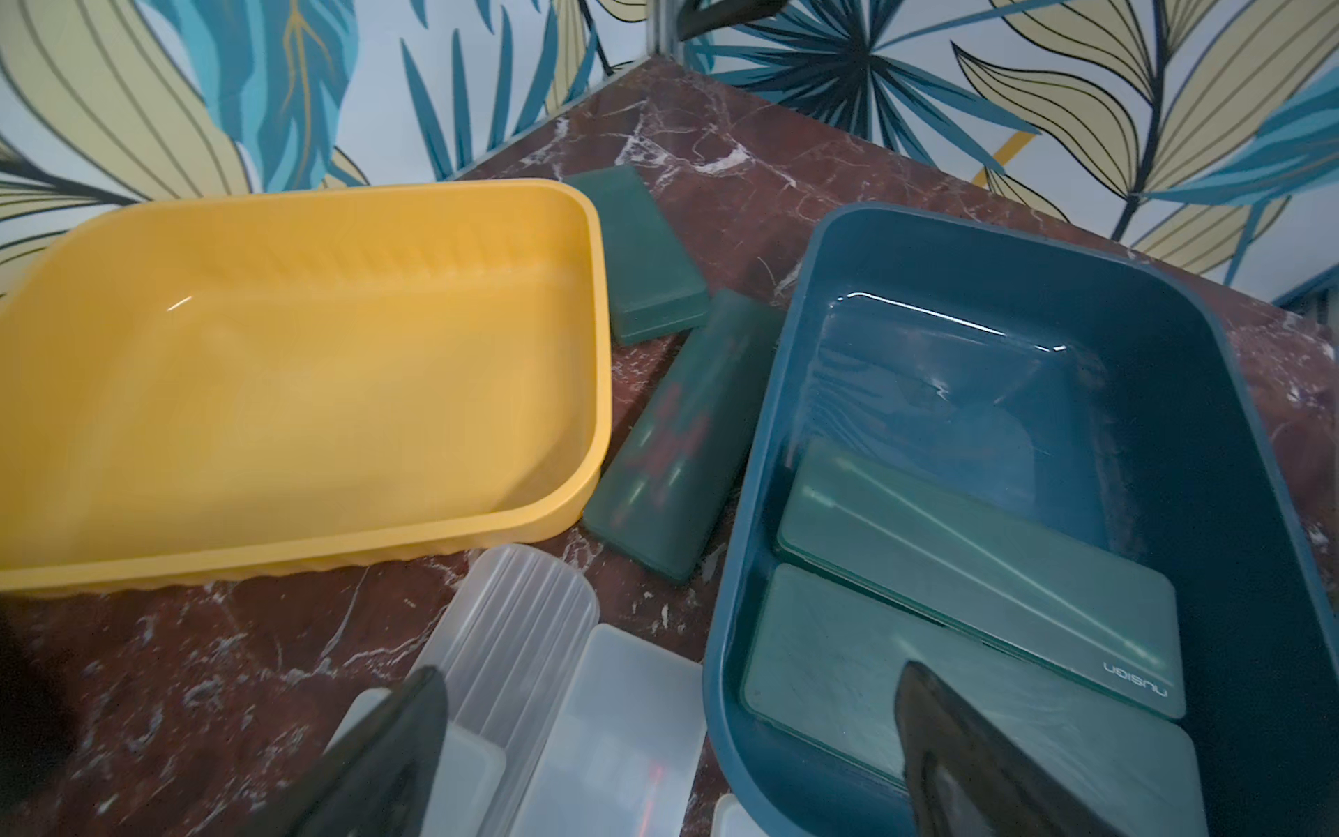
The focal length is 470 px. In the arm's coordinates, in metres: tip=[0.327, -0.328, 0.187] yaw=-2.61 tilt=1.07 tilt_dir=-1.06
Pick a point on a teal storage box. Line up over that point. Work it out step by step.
Teal storage box: pixel (1067, 605)
Going straight down, the gripper lands at: (658, 724)
Offset right in the picture ≈ 0.209 m
Offset up in the picture ≈ 0.048 m
Picture right, in the arm's axes = (cos(yaw), sin(yaw)) = (cos(-2.61), sin(-2.61)) = (-0.862, -0.507)
Picture up, in the arm's axes = (-sin(yaw), cos(yaw)) = (0.507, -0.862)
Move = offset right * picture right + offset up * picture up = 0.209 * (-0.862, -0.507) + 0.048 * (0.507, -0.862) = (-0.156, -0.147) m
Goal = tip + move = (0.327, -0.328) + (-0.156, -0.147) = (0.171, -0.475) m
Distance to move = sqrt((-0.156)^2 + (-0.147)^2) = 0.214 m
Already lined up (within 0.02 m)? 0.214 >= 0.02, so no
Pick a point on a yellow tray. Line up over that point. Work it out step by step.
Yellow tray: pixel (309, 379)
Going straight down, the gripper lands at: (658, 724)
Offset right in the picture ≈ -0.250 m
Offset up in the picture ≈ 0.196 m
Picture right, in the arm's axes = (cos(yaw), sin(yaw)) = (cos(-2.61), sin(-2.61)) = (-0.862, -0.507)
Picture up, in the arm's axes = (-sin(yaw), cos(yaw)) = (0.507, -0.862)
Move = offset right * picture right + offset up * picture up = -0.250 * (-0.862, -0.507) + 0.196 * (0.507, -0.862) = (0.315, -0.042) m
Goal = tip + move = (0.327, -0.328) + (0.315, -0.042) = (0.642, -0.370) m
Distance to move = sqrt(0.315^2 + (-0.042)^2) = 0.318 m
Already lined up (within 0.02 m)? 0.318 >= 0.02, so no
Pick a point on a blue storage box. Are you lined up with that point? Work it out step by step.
Blue storage box: pixel (1001, 361)
Going straight down, the gripper lands at: (658, 724)
Offset right in the picture ≈ 0.257 m
Offset up in the picture ≈ 0.219 m
Picture right, in the arm's axes = (cos(yaw), sin(yaw)) = (cos(-2.61), sin(-2.61)) = (-0.862, -0.507)
Picture up, in the arm's axes = (-sin(yaw), cos(yaw)) = (0.507, -0.862)
Move = offset right * picture right + offset up * picture up = 0.257 * (-0.862, -0.507) + 0.219 * (0.507, -0.862) = (-0.111, -0.319) m
Goal = tip + move = (0.327, -0.328) + (-0.111, -0.319) = (0.216, -0.647) m
Distance to move = sqrt((-0.111)^2 + (-0.319)^2) = 0.338 m
Lined up (within 0.02 m)? 0.338 >= 0.02, so no
